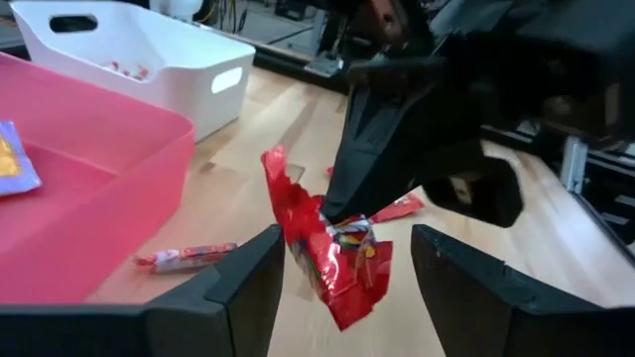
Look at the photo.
Work out how far the pink basket @ column 89, row 198 is from the camera's viewpoint. Answer: 14.5 centimeters
how about the red packet @ column 332, row 252, is it farther than 6 centimeters from the camera Answer: yes
Compute the depth difference, the surface at column 67, row 146 minus the surface at column 283, row 252. Answer: 15.5 centimeters
I want the one farther from the camera, the surface at column 571, row 22 or the white basket @ column 149, row 59. Answer: the white basket @ column 149, row 59
The surface at column 307, row 332 or the surface at column 330, row 253, which one's closer? Answer: the surface at column 330, row 253
What's the z-distance of the surface at column 263, row 283 from the camera? Answer: 8.0 centimeters
